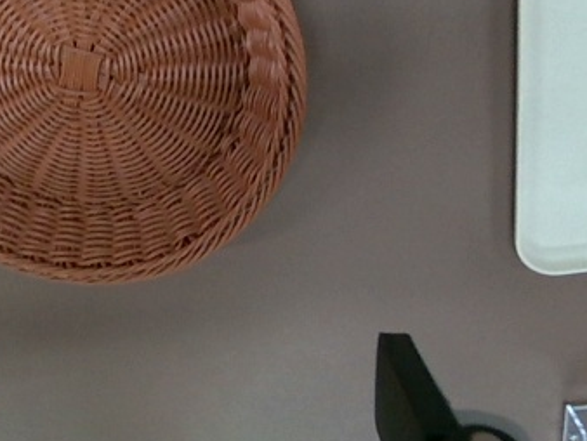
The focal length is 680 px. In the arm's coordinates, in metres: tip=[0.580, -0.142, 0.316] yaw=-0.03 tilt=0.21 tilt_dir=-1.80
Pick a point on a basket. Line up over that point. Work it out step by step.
Basket: at (73, 58)
Where the gripper would land: (231, 41)
Gap right in the picture ≈ -0.105 m
Gap up in the picture ≈ -0.011 m
Picture right, in the arm's axes = (cos(yaw), sin(yaw)) = (cos(-0.03), sin(-0.03)) = (1.000, -0.030)
Picture up, in the arm's axes = (-sin(yaw), cos(yaw)) = (0.030, 1.000)
Move = gap right × picture right + gap up × picture up = -0.105 × (1.000, -0.030) + (-0.011) × (0.030, 1.000) = (-0.105, -0.008) m
Target = tip + move = (0.580, -0.142) + (-0.105, -0.008) = (0.475, -0.150) m
Distance to move = √((-0.105)² + (-0.008)²) = 0.105 m
Lined up before the move (within 0.02 m)? 0.105 ≥ 0.02, so no
